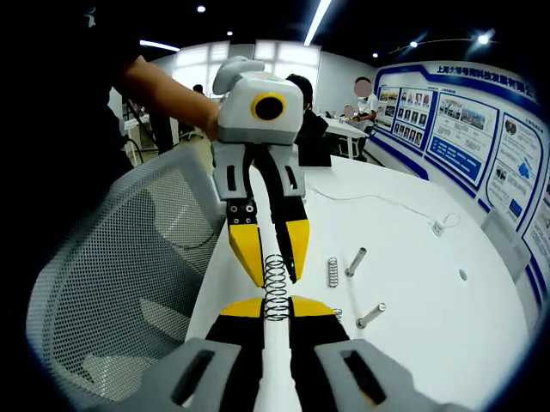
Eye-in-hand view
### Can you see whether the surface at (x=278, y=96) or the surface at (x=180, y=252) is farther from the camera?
the surface at (x=180, y=252)

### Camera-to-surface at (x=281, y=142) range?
It's about 0.165 m away.

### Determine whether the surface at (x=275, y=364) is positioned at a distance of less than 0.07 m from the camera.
no

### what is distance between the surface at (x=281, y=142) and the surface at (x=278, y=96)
Approximately 0.050 m.

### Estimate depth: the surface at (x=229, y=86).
Estimated at 0.124 m.

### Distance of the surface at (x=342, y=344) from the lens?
I'd say 0.051 m.

